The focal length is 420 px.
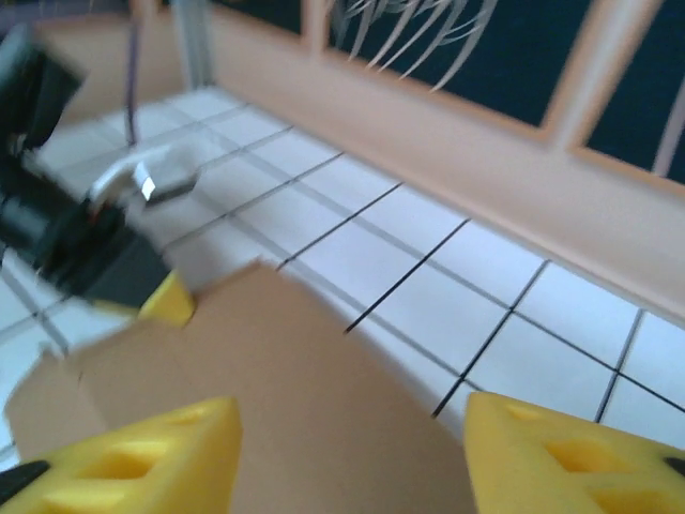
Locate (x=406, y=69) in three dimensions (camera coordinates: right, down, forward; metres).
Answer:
(0.077, -0.233, 0.509)

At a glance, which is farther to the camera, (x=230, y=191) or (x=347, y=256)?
(x=230, y=191)

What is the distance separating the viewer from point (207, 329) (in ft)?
1.000

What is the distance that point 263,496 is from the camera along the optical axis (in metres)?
0.236

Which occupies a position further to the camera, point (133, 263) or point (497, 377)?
point (497, 377)

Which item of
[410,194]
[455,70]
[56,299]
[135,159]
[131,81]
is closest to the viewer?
[135,159]

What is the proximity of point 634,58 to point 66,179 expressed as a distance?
0.599m

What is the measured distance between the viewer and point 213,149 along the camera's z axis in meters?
0.569

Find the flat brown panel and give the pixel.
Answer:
(322,407)

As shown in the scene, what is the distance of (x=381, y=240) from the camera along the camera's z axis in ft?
1.524

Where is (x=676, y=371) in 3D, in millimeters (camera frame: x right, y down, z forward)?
(296, 97, 370)

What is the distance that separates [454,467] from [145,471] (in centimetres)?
22.8

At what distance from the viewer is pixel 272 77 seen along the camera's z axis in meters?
0.663

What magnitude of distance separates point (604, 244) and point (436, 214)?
0.598 feet

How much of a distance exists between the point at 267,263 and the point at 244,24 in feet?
1.571

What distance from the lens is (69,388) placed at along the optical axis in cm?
26.6

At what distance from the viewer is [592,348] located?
0.380 m

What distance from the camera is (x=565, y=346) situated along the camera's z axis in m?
0.379
